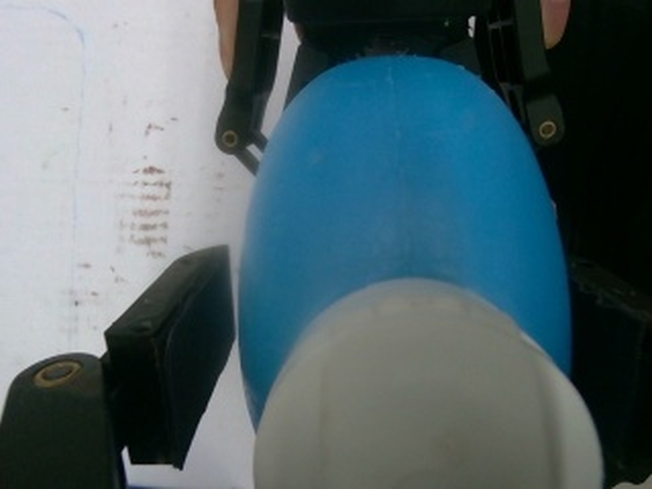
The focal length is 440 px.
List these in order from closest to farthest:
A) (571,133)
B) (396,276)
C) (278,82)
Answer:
1. (396,276)
2. (278,82)
3. (571,133)

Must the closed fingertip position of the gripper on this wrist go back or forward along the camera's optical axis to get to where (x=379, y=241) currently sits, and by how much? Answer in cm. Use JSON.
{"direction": "back", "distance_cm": 4.1}

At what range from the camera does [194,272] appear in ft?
0.312

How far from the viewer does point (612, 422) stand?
0.076 m

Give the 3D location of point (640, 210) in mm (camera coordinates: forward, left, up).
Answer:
(409, -297, 32)

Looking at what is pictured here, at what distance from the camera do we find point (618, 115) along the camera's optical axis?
1.393ft

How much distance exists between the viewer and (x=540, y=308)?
74mm

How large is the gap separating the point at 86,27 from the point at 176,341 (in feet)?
1.203

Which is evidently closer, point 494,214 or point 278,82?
point 494,214

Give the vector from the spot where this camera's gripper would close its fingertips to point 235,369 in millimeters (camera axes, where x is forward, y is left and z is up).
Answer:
(249, 86, -95)

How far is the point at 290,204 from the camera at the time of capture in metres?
0.081

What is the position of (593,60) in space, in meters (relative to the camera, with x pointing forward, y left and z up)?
(0.430, -0.266, 0.183)

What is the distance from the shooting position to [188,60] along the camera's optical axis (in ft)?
1.142

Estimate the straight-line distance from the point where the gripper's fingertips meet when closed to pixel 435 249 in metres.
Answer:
0.043

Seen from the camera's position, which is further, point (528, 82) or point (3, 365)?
point (3, 365)

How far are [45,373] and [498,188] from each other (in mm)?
82

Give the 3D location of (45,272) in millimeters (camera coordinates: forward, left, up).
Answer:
(363, 228, -22)

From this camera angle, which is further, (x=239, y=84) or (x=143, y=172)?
(x=143, y=172)

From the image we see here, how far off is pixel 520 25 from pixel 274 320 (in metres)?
0.133

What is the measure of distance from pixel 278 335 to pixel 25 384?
0.128 feet

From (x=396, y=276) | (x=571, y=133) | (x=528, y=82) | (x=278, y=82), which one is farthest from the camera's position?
(x=571, y=133)

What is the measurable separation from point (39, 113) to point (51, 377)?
362 millimetres

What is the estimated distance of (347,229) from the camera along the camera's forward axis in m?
0.074

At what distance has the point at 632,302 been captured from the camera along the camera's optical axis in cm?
7.8

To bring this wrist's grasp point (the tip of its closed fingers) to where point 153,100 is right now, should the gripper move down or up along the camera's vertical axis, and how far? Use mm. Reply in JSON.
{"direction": "up", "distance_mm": 121}

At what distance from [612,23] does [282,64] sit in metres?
0.336

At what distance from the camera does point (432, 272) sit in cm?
7.0
